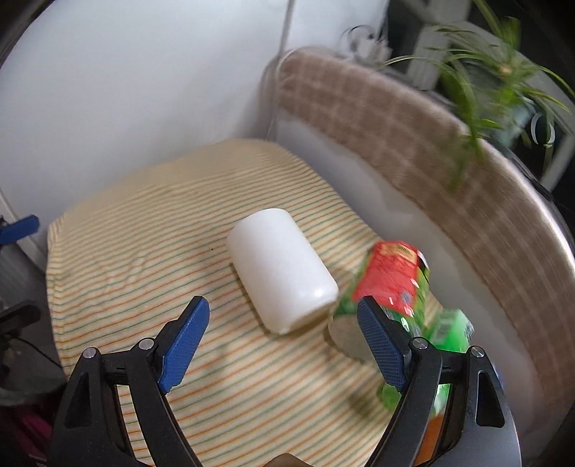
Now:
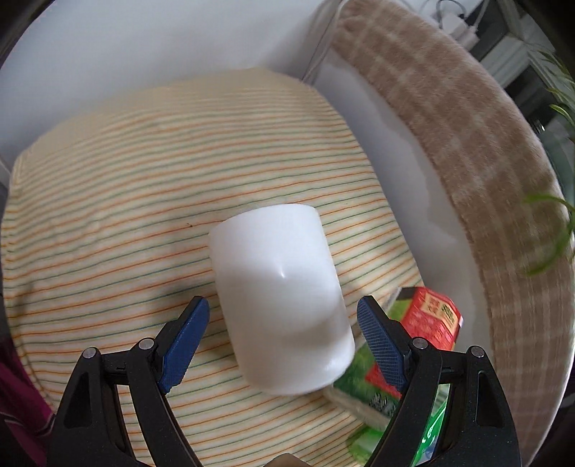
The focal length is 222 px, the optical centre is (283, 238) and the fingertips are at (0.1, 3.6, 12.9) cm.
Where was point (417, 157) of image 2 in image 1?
[361, 167]
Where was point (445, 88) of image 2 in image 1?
[362, 107]
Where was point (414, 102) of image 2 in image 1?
[346, 127]
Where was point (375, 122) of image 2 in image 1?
[325, 154]
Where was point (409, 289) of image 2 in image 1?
[372, 248]
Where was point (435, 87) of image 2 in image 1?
[355, 110]
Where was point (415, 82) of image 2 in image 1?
[342, 113]
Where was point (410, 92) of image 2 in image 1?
[341, 121]
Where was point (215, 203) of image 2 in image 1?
[225, 233]
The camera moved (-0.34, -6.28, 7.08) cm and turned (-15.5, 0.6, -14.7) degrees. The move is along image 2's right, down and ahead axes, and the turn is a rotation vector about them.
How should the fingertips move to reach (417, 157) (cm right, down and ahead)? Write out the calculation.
In image 1: (361, 167)
Lens distortion: too large to triangulate
Estimated depth ≈ 21.6 cm
Right of the camera ≈ 15.9 cm
Down from the camera ≈ -9.7 cm
Offset = (right, down, depth) − fingertips = (15.9, -9.7, 21.6) − (0.1, 3.6, 12.9) = (15.8, -13.3, 8.7) cm
Between the fingers? no
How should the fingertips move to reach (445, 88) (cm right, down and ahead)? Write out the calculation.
In image 1: (362, 107)
Lens distortion: too large to triangulate
Estimated depth ≈ 14.3 cm
Right of the camera ≈ 17.0 cm
Down from the camera ≈ -15.8 cm
Offset = (right, down, depth) − fingertips = (17.0, -15.8, 14.3) − (0.1, 3.6, 12.9) = (16.9, -19.4, 1.4) cm
Between the fingers? no
